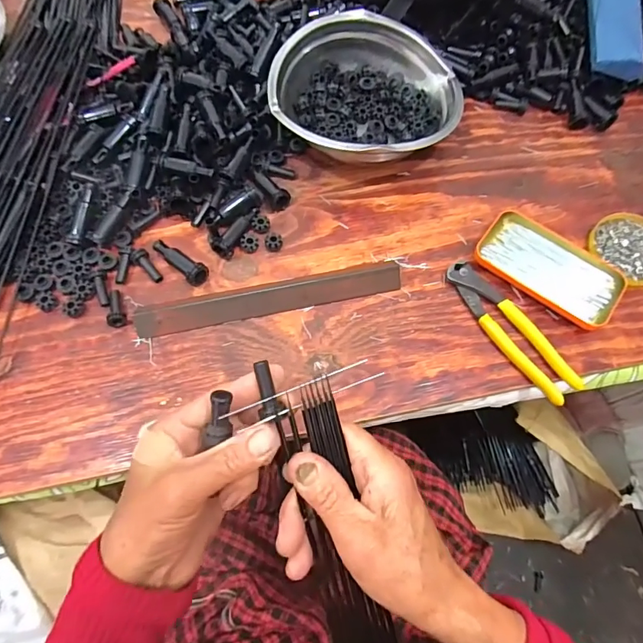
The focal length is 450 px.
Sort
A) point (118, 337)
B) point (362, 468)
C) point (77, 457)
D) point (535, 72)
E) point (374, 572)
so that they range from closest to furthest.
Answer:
1. point (374, 572)
2. point (362, 468)
3. point (77, 457)
4. point (118, 337)
5. point (535, 72)

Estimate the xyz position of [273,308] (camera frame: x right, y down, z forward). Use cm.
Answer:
(-4.8, -1.3, 45.3)

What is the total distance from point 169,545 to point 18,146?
46.6cm

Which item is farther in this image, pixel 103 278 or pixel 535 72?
pixel 535 72

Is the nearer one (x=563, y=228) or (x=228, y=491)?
(x=228, y=491)

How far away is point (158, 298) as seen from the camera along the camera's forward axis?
463 mm

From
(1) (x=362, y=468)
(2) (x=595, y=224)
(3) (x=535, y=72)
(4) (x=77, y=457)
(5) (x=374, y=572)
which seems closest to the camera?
(5) (x=374, y=572)

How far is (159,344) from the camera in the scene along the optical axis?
0.44 metres

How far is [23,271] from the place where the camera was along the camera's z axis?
1.498 ft

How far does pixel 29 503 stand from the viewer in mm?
765

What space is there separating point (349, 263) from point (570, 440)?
2.330 ft

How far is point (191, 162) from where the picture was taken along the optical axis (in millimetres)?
493

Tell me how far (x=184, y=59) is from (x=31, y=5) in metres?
0.26

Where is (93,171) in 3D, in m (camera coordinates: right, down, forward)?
(-0.255, -0.168, 0.504)

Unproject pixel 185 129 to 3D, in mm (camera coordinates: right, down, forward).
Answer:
(-155, -218, 511)

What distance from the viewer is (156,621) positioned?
25.6cm

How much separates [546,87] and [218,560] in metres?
0.68

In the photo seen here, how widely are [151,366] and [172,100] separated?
31.4 centimetres

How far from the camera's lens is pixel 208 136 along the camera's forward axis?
0.49 meters

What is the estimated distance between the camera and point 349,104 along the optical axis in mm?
535

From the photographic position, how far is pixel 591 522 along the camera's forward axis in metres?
0.92

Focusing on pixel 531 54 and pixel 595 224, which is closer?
pixel 595 224

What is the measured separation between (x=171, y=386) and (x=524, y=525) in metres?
1.02
